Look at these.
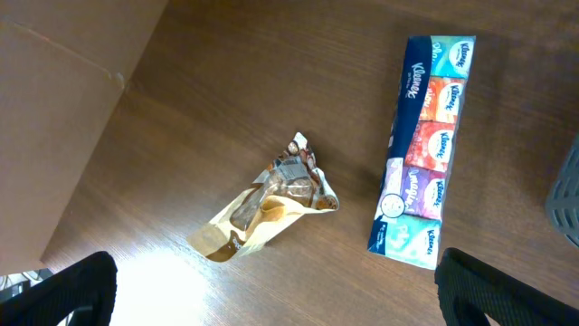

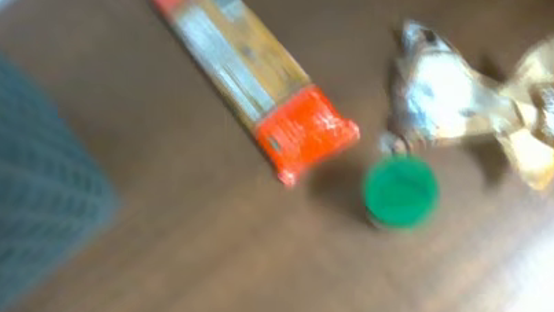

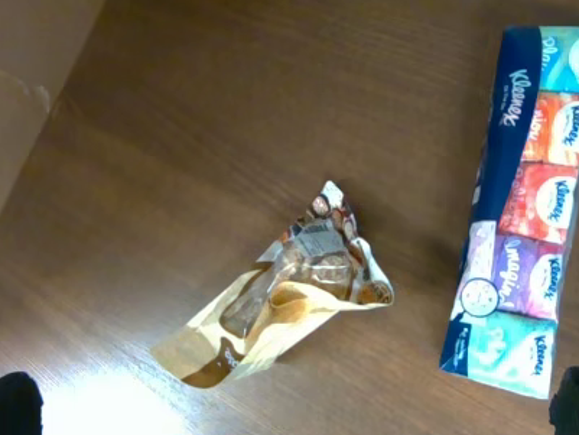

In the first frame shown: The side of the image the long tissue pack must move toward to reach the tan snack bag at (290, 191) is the left.
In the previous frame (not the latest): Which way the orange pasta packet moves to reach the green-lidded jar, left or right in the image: right.
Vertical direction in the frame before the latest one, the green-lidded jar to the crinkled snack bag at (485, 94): up.
